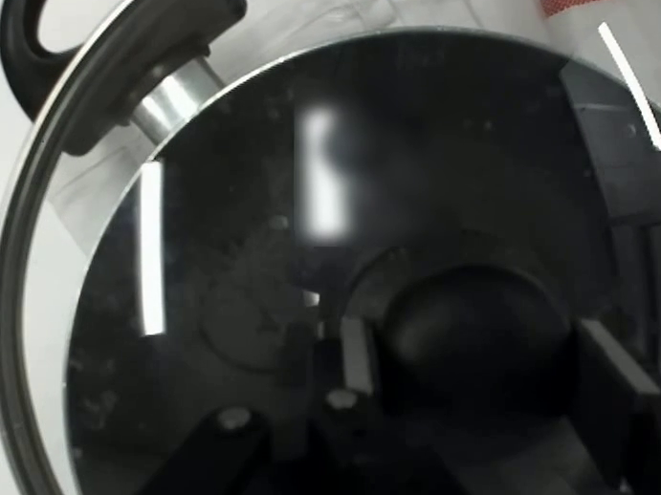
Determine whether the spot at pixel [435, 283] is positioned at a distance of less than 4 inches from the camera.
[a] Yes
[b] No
[b] No

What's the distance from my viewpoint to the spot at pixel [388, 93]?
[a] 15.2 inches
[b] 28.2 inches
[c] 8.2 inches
[c] 8.2 inches

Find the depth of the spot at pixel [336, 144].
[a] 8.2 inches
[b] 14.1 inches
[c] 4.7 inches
[a] 8.2 inches

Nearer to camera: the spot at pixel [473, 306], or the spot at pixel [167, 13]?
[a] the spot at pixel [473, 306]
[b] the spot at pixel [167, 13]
[a] the spot at pixel [473, 306]

